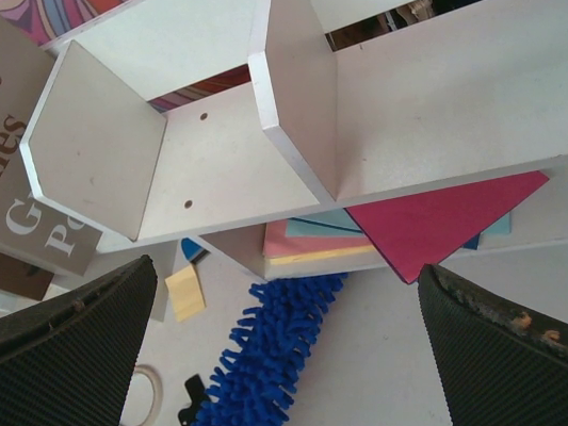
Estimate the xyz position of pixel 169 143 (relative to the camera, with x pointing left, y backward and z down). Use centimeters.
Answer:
(11.0, -41.2, -6.8)

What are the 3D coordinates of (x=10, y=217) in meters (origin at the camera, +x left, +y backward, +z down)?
(0.211, -0.326, 0.004)

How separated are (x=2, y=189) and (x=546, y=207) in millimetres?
433

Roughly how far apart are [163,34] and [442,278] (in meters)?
0.302

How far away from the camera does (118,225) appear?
358 mm

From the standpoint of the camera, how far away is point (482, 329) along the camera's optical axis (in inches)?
3.96

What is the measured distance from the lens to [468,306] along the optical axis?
10.9 cm

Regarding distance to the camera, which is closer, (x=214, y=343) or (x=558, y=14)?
(x=558, y=14)

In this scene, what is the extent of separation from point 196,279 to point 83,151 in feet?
1.113

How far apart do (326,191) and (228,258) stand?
0.506 ft

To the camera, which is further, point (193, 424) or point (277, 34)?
point (193, 424)

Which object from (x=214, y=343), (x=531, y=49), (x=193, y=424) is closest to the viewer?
(x=531, y=49)

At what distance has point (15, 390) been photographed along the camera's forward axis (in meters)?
0.075

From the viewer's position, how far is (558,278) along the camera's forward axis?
42.7cm

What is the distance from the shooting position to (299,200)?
30.7 centimetres

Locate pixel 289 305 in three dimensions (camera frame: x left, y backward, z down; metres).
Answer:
(-0.006, -0.446, 0.098)

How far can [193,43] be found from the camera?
0.345 meters

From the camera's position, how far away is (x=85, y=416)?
0.101 meters

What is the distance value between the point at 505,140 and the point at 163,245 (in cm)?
54.3

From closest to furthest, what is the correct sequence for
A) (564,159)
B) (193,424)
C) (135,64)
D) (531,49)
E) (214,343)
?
1. (564,159)
2. (531,49)
3. (135,64)
4. (193,424)
5. (214,343)

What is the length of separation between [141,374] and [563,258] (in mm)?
567

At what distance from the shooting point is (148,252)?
2.122ft

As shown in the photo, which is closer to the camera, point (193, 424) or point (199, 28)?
point (199, 28)
